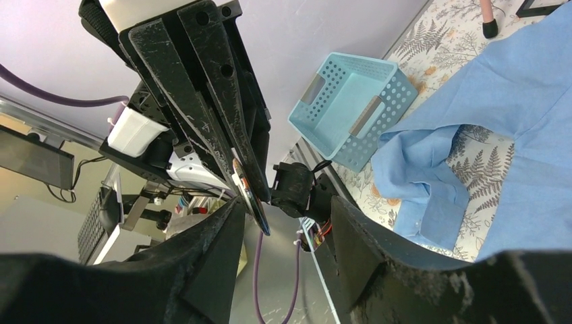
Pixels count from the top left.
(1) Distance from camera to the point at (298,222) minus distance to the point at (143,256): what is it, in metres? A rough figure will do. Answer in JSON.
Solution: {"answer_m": 0.61}
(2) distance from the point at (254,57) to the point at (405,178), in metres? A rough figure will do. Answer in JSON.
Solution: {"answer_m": 0.48}
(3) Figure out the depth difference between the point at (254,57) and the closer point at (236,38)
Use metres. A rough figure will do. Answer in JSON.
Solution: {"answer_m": 0.51}
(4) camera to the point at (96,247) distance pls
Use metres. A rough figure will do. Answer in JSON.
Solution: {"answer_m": 0.73}
